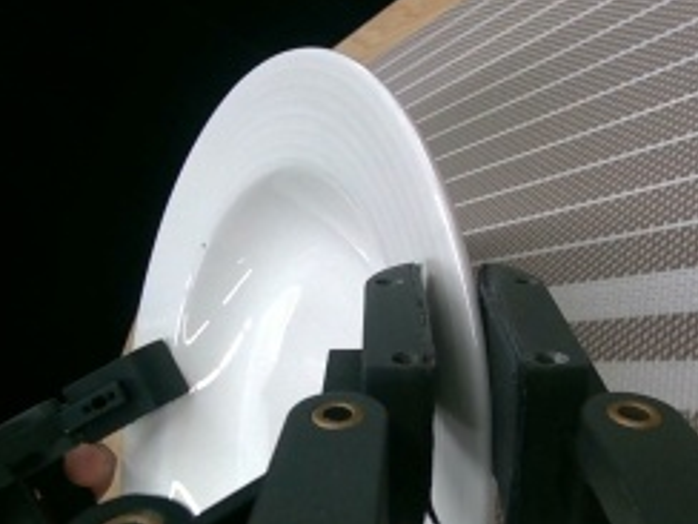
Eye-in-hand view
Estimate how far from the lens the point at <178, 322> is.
approx. 0.237 m

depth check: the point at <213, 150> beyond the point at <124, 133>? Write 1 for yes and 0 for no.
0

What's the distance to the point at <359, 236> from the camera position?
approx. 0.173 m

